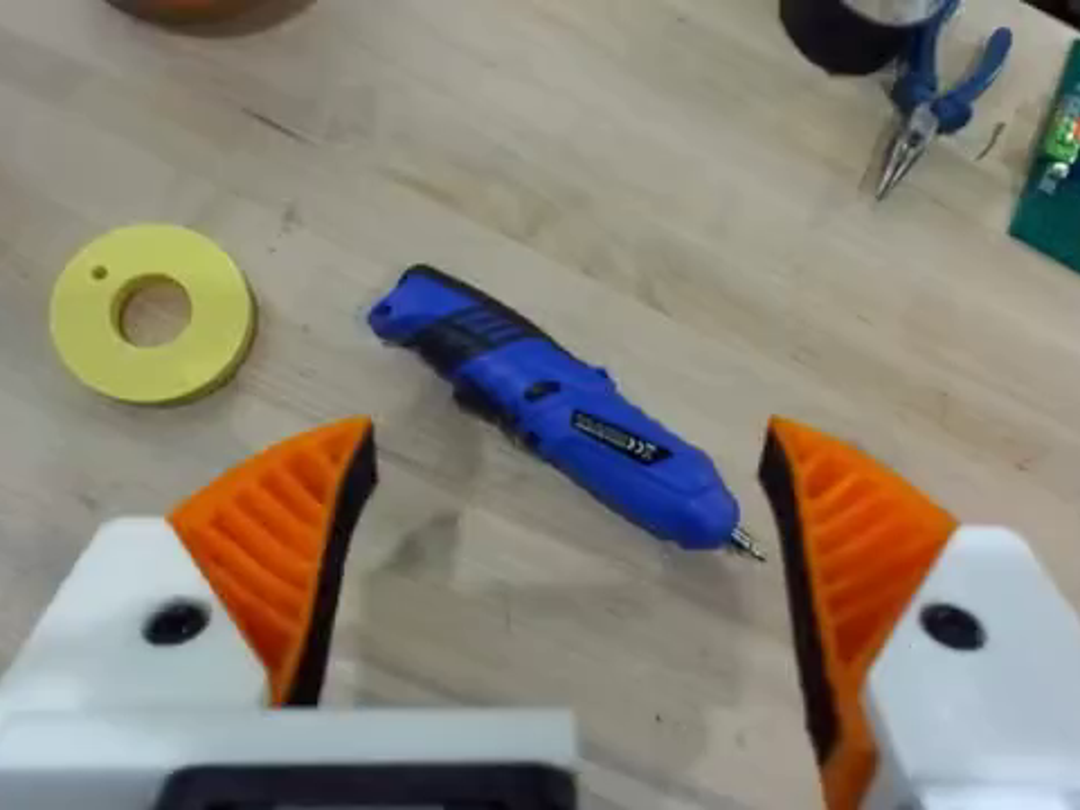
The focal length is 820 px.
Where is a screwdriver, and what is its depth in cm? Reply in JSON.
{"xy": [556, 417], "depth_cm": 38.6}
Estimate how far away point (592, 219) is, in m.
0.457
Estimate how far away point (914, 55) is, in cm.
50.2
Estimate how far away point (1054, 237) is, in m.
0.505
